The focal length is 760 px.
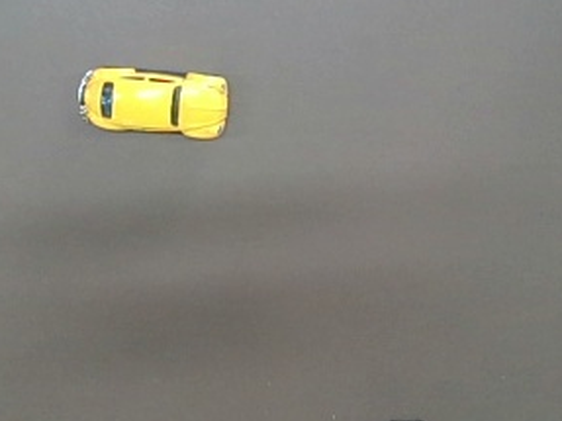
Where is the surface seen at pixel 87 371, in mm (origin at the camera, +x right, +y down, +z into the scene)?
(-157, 129, 613)

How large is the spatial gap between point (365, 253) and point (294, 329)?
0.275 ft

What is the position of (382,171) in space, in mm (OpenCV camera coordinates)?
(78, -31, 602)

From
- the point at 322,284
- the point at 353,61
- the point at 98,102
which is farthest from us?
the point at 322,284

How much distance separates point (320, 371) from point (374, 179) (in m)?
0.164

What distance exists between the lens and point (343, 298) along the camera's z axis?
623mm

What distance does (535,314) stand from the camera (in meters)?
0.643

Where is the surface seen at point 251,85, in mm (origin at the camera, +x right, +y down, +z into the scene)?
(-23, -96, 575)

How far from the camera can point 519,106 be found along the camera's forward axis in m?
0.602

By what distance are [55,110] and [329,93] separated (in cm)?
21.0

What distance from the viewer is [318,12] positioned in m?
0.568

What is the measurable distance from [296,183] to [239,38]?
0.120 meters

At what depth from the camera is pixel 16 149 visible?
567mm

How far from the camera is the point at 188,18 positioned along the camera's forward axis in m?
0.559

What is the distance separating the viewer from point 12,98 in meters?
0.557

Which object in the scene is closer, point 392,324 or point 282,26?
point 282,26

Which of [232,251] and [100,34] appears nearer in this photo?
[100,34]

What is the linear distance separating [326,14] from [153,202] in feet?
0.641

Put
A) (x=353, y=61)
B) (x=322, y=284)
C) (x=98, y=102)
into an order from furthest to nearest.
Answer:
(x=322, y=284), (x=353, y=61), (x=98, y=102)

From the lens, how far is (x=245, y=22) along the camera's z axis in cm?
56.4

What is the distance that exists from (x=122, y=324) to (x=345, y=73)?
265 millimetres

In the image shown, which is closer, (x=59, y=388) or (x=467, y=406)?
(x=59, y=388)

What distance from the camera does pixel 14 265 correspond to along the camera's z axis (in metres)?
0.587
